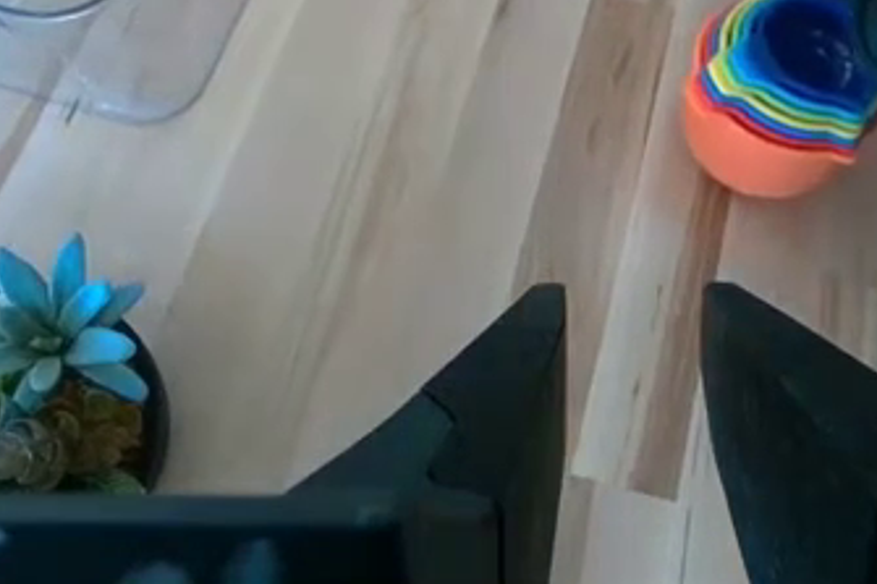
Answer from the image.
Is the measuring cups at (786, 92) left or right of the gripper, and by how much?
7.5 centimeters right or so.

How far ahead of your fingertips is the measuring cups at (786, 92), counting only the way the gripper faces?
Looks like 22.7 centimeters.

